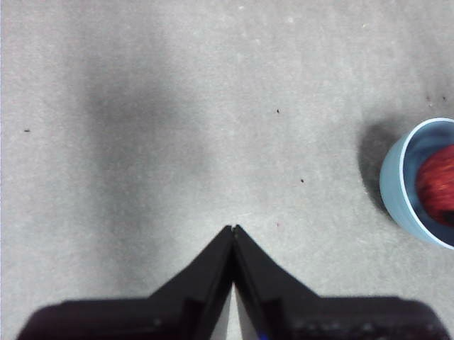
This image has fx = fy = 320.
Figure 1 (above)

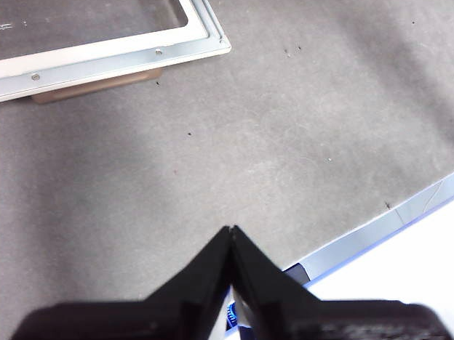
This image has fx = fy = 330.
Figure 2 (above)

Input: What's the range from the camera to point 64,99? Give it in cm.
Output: 35.2 cm
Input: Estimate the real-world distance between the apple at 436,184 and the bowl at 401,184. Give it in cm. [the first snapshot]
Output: 5.9 cm
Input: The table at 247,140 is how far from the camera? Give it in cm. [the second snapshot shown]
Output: 39.9 cm
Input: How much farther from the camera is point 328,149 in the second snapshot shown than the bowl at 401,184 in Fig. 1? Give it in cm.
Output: 16.0 cm
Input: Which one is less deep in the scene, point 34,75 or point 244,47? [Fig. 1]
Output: Point 34,75
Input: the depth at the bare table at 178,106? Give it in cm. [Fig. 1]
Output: 29.0 cm
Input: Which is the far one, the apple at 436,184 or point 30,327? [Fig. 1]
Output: The apple at 436,184
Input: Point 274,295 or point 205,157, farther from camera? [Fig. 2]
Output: Point 205,157
